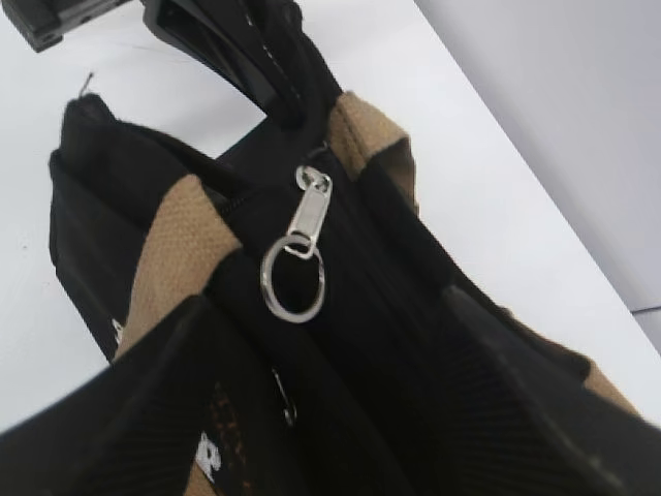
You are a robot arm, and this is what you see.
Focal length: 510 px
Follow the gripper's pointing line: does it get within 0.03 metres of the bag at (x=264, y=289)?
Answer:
yes
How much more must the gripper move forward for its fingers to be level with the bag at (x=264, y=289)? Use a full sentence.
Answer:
Projected onto the approach axis, the distance from the fingertips to the bag at (x=264, y=289) comes to 0.022 metres.
